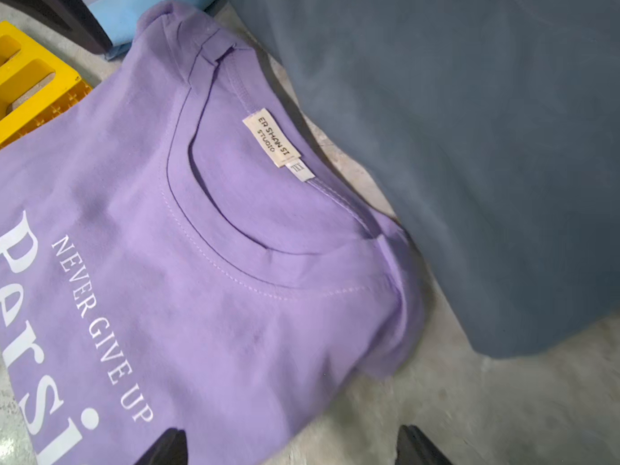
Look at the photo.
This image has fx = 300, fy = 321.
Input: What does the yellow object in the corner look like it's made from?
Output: Probably hard plastic
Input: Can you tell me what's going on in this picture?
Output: A purple t-shirt with white lettering lies on a grey surface beside a dark grey piece of fabric, with a yellow object and a bit of light blue material near the top left.
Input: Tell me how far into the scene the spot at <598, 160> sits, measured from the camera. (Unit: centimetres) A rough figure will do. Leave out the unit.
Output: 15
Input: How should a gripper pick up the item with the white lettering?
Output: Pinch a fold of the fabric firmly and lift it slowly so it doesn't slip or snag.
